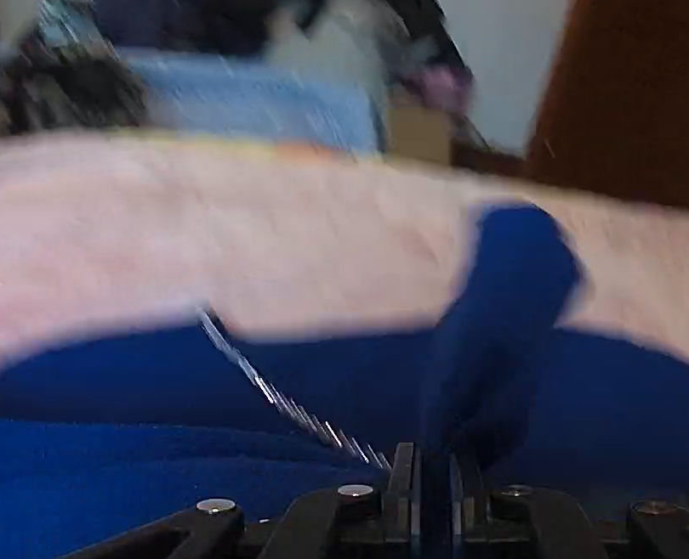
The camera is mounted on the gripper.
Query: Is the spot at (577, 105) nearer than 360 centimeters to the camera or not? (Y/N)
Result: Y
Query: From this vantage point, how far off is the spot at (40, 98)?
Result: 53 centimeters
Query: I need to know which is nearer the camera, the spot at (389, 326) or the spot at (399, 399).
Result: the spot at (399, 399)
